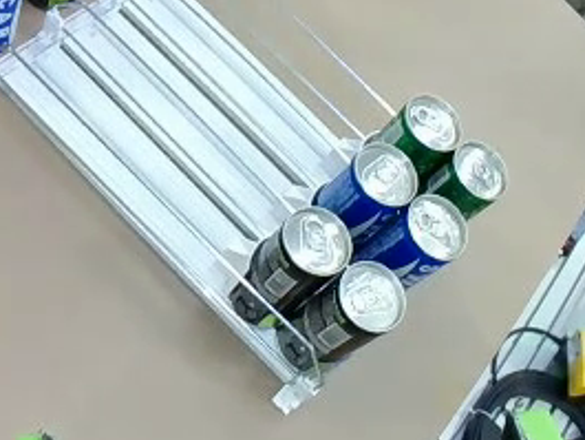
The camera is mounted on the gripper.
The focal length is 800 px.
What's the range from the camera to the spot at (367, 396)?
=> The estimated depth of the spot at (367, 396) from the camera is 0.659 metres.
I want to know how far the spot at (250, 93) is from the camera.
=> The z-distance from the camera to the spot at (250, 93) is 0.731 metres.
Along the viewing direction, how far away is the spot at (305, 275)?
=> The camera is separated from the spot at (305, 275) by 0.539 metres.
